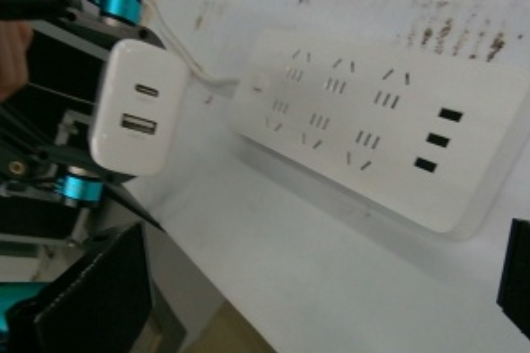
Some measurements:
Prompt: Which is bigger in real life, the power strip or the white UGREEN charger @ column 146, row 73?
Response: the power strip

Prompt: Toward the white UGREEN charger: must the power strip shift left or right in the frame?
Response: left

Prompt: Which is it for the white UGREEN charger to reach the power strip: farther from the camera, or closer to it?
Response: farther

